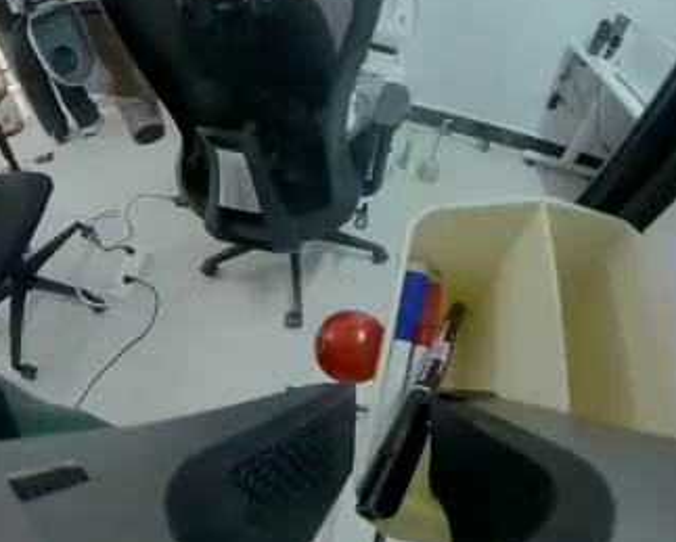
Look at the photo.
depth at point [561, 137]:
1.40 meters
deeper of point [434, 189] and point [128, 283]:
point [434, 189]
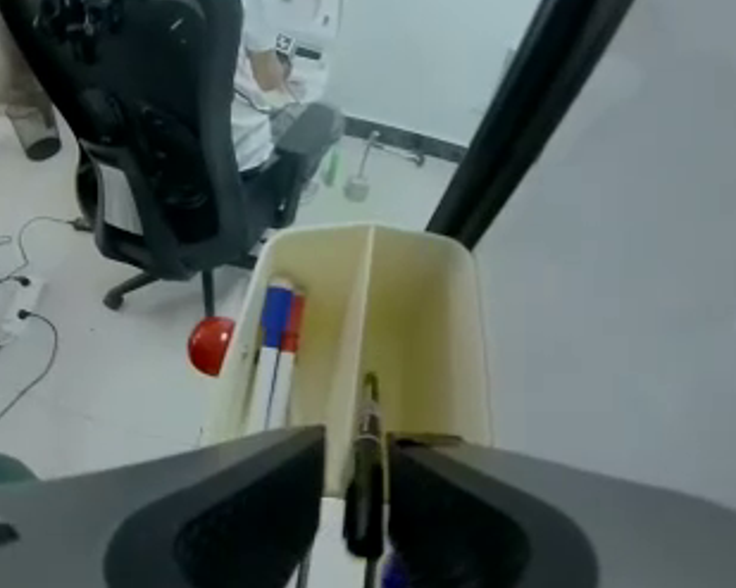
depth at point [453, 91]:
1.57 meters
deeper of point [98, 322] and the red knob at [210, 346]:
point [98, 322]
